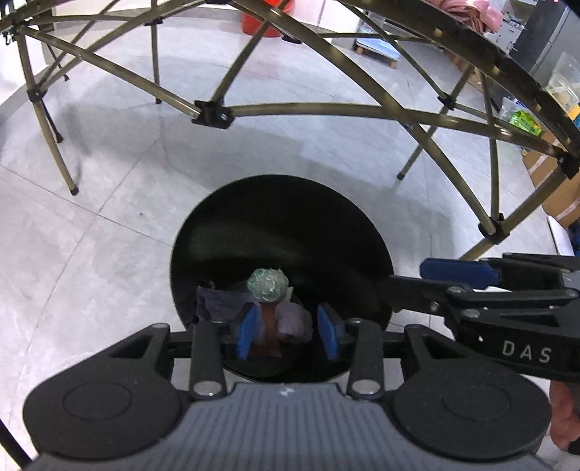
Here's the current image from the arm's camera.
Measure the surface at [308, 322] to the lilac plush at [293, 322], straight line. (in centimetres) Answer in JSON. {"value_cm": 3.2}
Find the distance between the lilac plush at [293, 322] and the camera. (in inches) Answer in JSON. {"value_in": 16.6}
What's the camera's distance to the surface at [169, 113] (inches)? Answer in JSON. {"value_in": 28.2}
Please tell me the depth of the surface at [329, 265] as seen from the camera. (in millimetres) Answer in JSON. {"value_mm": 375}
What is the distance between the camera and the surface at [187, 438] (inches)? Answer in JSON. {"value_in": 1.6}
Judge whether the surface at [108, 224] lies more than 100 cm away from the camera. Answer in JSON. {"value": false}
